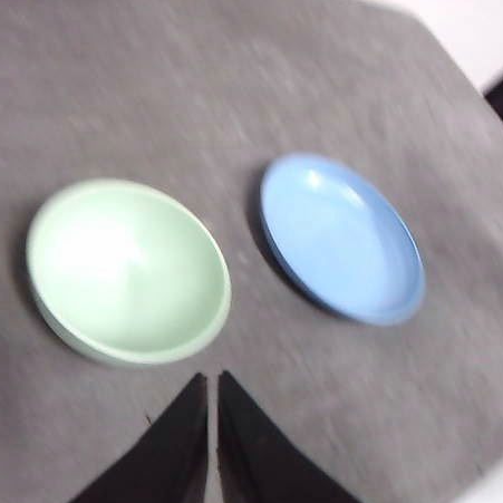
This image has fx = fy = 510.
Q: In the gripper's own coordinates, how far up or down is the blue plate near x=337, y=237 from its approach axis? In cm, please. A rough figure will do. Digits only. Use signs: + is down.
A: 9
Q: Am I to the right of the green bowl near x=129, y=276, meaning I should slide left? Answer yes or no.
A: Yes.
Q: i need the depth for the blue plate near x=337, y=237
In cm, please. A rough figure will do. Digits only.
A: 54
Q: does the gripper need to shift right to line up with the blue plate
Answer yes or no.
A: Yes.
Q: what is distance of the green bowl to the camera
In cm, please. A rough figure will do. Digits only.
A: 38
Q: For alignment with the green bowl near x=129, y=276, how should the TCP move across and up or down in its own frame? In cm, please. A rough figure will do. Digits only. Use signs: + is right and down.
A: (-6, 7)
